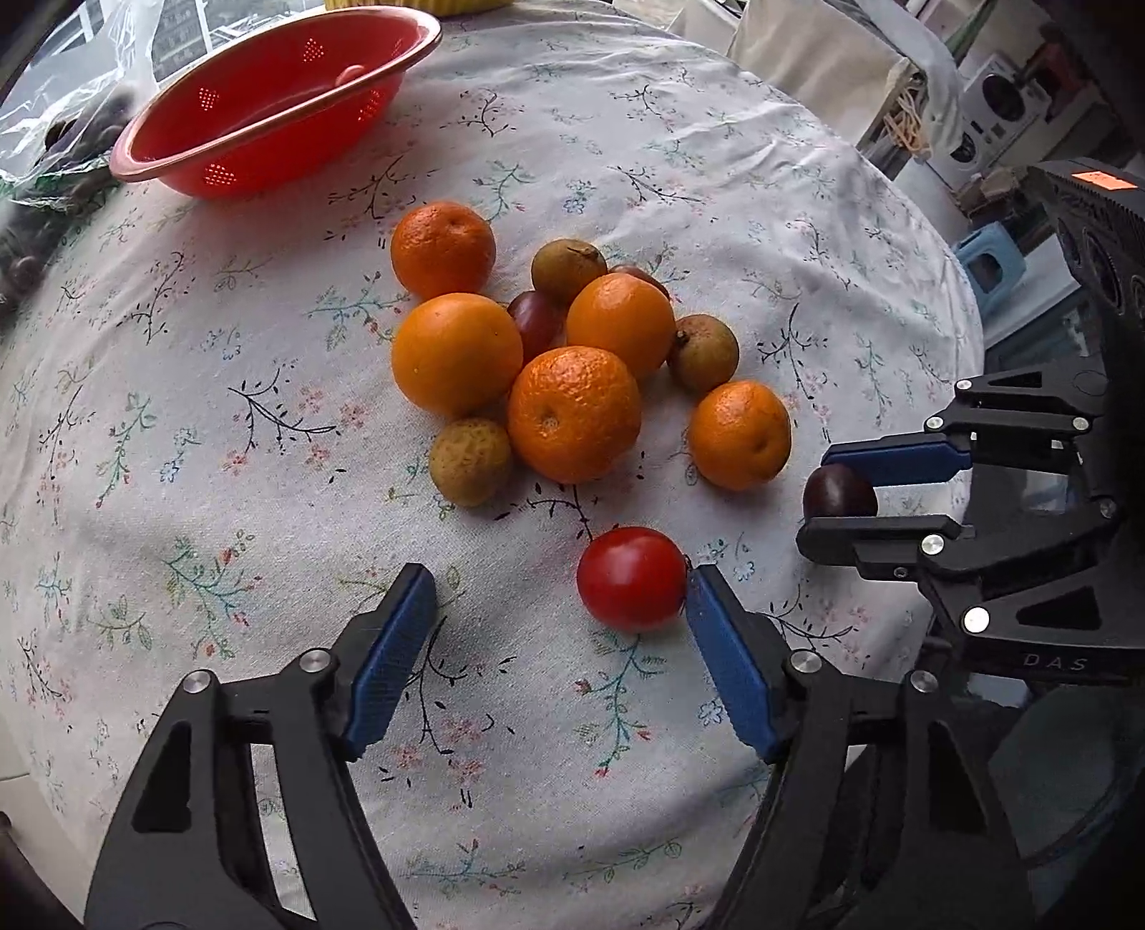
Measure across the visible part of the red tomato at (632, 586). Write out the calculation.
True size ≈ 3.0 cm
Edges: (632, 526), (632, 632)
Size in pixels = 632 - 526 = 106 px
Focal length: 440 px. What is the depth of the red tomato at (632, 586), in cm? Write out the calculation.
Distance = focal length * true size / size in pixels = 440 * 3.0 / 106 = 12.5 cm
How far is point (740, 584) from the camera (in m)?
0.146
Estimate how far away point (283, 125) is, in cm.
10.7
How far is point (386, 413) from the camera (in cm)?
14.1
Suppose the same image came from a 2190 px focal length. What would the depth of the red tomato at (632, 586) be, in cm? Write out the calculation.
Distance = focal length * true size / size in pixels = 2190 * 3.0 / 106 = 62.0 cm
